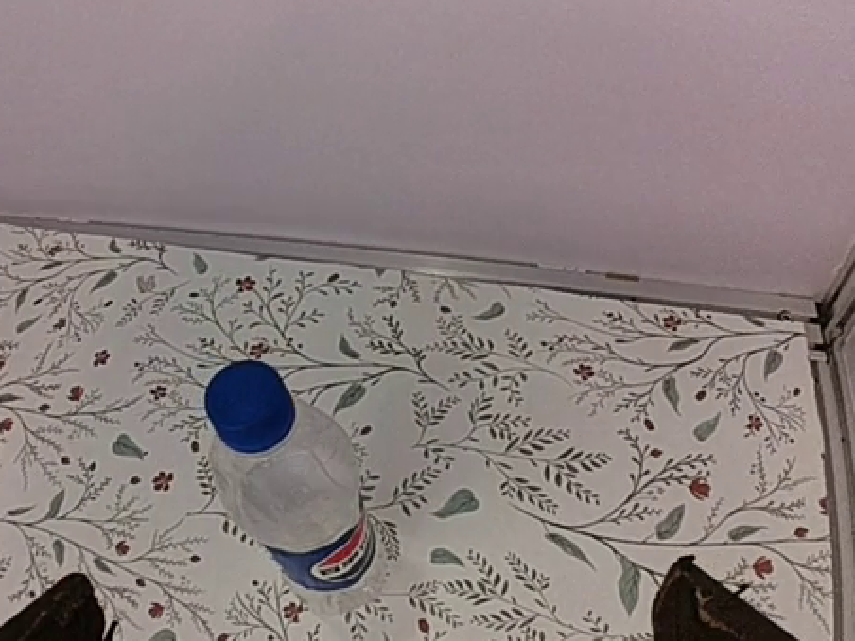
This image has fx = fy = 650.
[request] Assuming the gripper stays put, which way should the small bottle be moved to align with it? Answer left or right.
[reply] right
[request] Horizontally, is the gripper to the left or right of the blue cap at pixel 250,409 in the frame?
[reply] right
[request] Would the gripper's fingertips pass the blue cap at pixel 250,409 on a forward move of 9 cm?
[reply] nope
[request] If the gripper moves 30 cm forward, will its fingertips undershoot the small bottle?
[reply] nope
